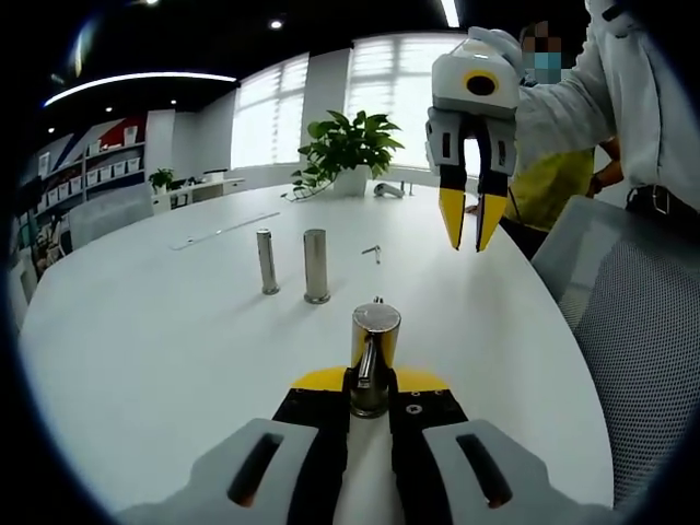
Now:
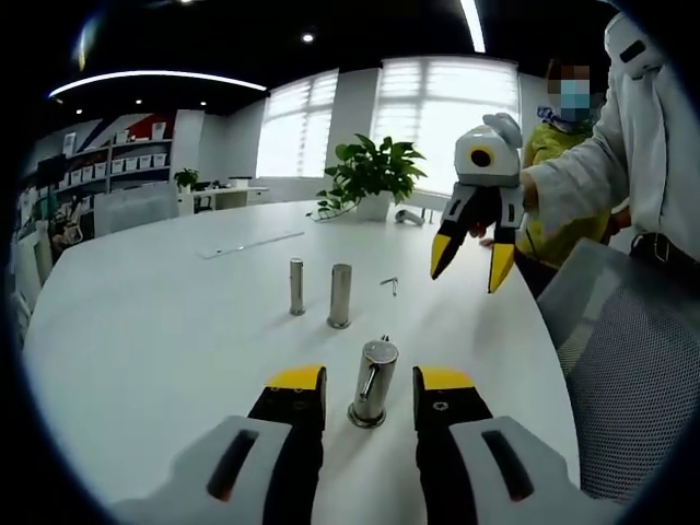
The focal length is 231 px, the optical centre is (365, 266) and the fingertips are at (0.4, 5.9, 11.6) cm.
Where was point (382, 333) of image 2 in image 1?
[373, 296]
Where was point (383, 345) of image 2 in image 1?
[378, 308]
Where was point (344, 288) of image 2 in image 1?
[319, 256]
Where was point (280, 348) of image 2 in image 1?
[255, 331]
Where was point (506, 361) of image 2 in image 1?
[510, 324]
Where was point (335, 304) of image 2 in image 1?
[310, 276]
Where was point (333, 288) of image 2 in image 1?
[306, 257]
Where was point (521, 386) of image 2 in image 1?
[530, 351]
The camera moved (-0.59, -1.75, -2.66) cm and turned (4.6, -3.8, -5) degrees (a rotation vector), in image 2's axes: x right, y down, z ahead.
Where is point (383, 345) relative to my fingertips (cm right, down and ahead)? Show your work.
In image 1: (378, 308)
Lens distortion: too large to triangulate
Depth by eye ≈ 12.2 cm
Right of the camera = (x − centre x) × depth ÷ focal length = (383 − 365) × 12.2 ÷ 231 = 1.0 cm
Down from the camera = (y − centre y) × depth ÷ focal length = (345 − 266) × 12.2 ÷ 231 = 4.2 cm
From the fingertips = (right, down, depth) − fingertips = (1.0, 4.2, 12.2) − (0.4, 5.9, 11.6) = (0.6, -1.7, 0.6) cm
Between the fingers? maybe
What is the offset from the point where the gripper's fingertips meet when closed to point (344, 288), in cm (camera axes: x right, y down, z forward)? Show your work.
In image 1: (319, 256)
Lens distortion: small
With the camera's turn undone = (319, 256) rotated by (-4.6, 3.8, 5) degrees = (335, 271)
Disparity in y = 271 − 288 = -17 px
Pixels from centre = 271 − 266 = 5 px
Depth = (focal length × move down − pixels from centre × move ahead) ÷ disparity = (231 × (-1.75) − 5 × (-2.66)) ÷ (-17) = (-404.25 − (-13.3)) ÷ (-17) = -390.95 ÷ (-17) = 23.0 cm
Right of the camera = (x − centre x) × depth ÷ focal length = (344 − 365) × 23.0 ÷ 231 = -2.1 cm
Down from the camera = (y − centre y) × depth ÷ focal length = (288 − 266) × 23.0 ÷ 231 = 2.2 cm
From the fingertips = (right, down, depth) − fingertips = (-2.1, 2.2, 23.0) − (0.4, 5.9, 11.6) = (-2.5, -3.7, 11.4) cm
Between the fingers? no
